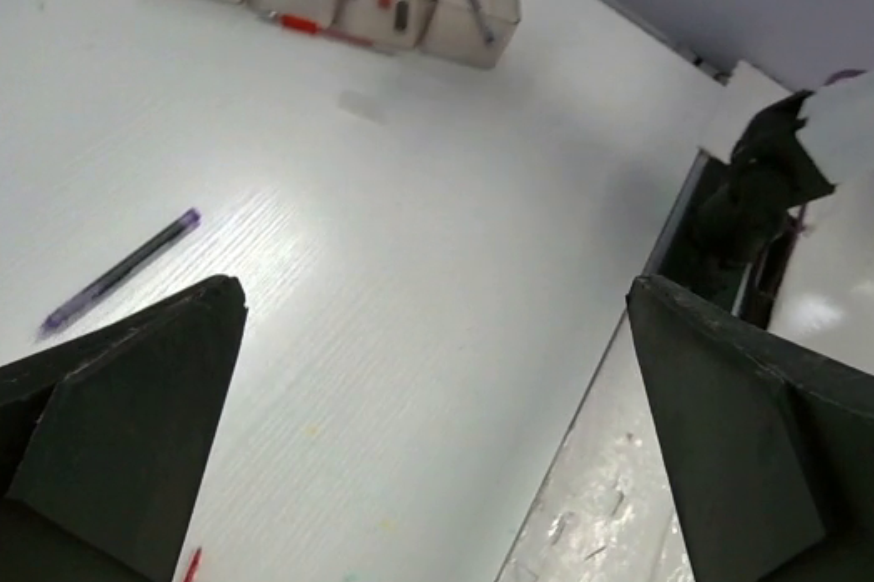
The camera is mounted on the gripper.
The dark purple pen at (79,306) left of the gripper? yes
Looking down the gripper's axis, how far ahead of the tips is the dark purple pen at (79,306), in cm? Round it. 12 cm
